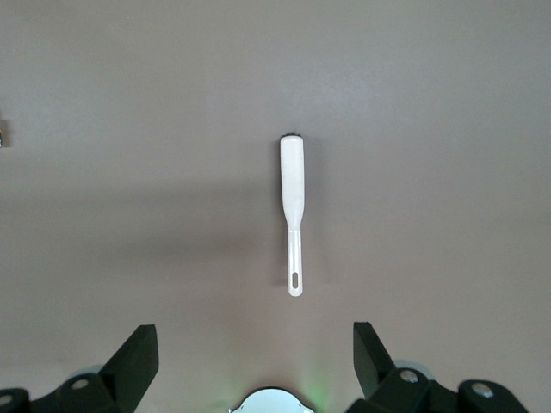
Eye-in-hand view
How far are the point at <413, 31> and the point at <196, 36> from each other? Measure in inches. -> 14.5 in.
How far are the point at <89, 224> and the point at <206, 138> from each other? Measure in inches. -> 11.4 in.
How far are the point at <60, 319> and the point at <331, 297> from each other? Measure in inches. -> 22.3 in.
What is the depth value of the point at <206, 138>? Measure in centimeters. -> 60.5 cm.
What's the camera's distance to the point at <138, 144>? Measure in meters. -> 0.608 m.
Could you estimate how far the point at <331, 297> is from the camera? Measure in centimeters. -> 67.4 cm.
